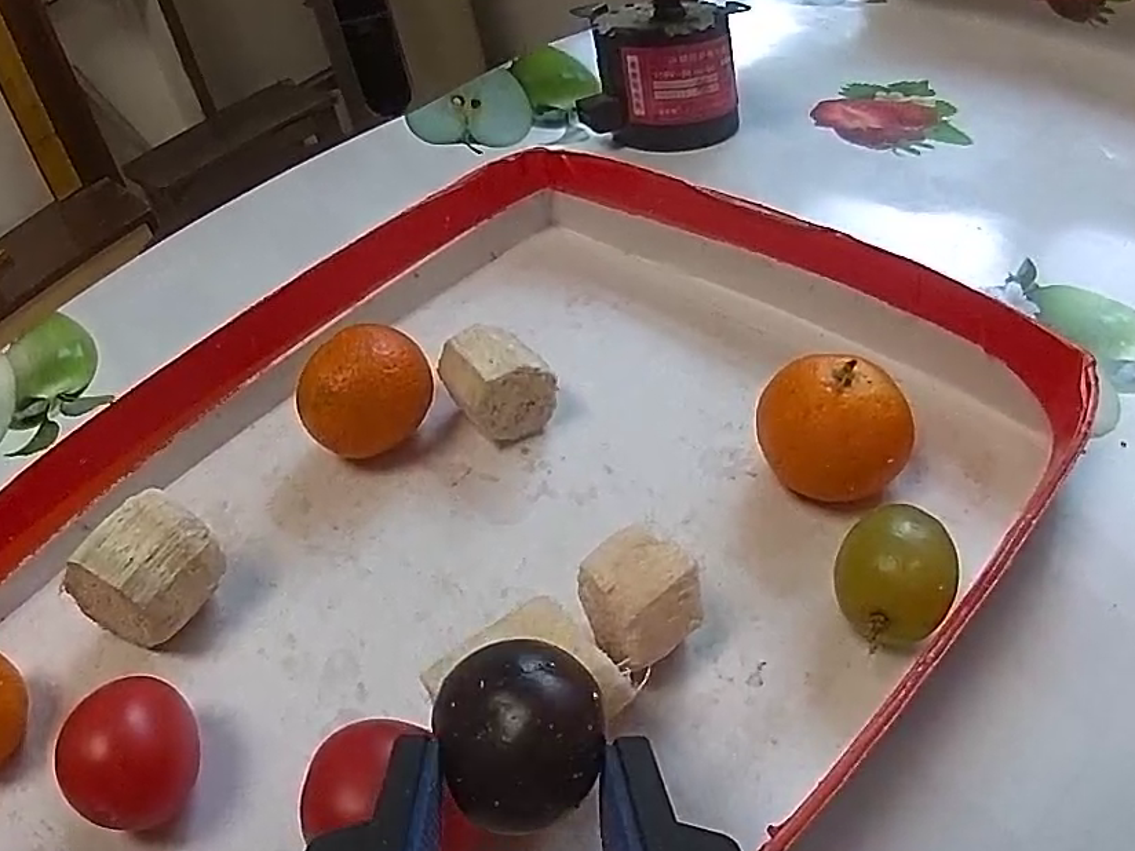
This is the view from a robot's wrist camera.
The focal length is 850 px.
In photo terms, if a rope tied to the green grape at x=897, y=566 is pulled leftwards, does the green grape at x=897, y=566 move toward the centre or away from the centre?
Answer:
toward the centre
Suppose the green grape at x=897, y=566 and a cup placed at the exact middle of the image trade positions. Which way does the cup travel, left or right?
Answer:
right
